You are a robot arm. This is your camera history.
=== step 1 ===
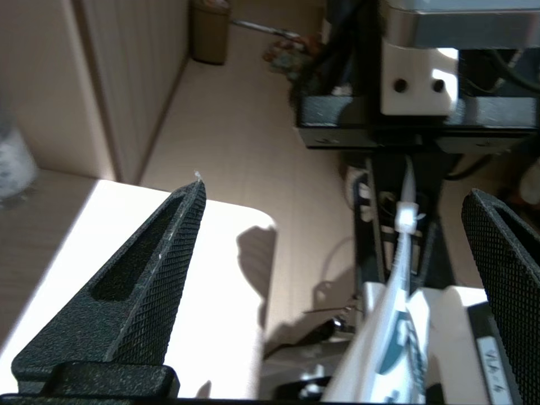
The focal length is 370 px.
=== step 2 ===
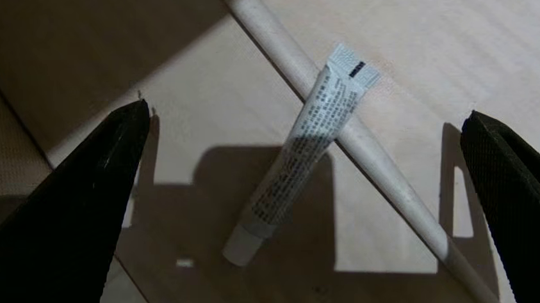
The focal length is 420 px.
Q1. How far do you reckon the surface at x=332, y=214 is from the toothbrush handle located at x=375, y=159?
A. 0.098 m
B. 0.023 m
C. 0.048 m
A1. B

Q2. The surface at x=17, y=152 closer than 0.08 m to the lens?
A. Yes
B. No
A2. B

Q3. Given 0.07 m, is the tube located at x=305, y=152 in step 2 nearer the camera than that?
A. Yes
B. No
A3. B

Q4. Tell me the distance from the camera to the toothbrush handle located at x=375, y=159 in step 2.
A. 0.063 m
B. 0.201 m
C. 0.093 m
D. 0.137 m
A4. D

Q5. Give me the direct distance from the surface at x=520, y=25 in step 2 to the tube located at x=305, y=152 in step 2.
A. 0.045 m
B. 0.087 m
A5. B

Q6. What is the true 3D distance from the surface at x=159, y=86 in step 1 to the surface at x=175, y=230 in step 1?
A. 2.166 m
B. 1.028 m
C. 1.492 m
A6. C

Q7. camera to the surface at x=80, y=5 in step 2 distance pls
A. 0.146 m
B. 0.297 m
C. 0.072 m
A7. A

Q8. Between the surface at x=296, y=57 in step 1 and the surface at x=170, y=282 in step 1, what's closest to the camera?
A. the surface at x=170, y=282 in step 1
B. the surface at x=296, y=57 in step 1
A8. A

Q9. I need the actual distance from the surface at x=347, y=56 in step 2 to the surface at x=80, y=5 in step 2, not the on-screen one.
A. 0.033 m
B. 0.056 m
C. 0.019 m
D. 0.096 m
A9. D

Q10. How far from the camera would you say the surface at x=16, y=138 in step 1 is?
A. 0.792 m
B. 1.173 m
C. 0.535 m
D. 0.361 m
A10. D

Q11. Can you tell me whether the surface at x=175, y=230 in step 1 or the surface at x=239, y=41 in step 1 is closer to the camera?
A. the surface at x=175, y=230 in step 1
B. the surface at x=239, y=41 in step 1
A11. A

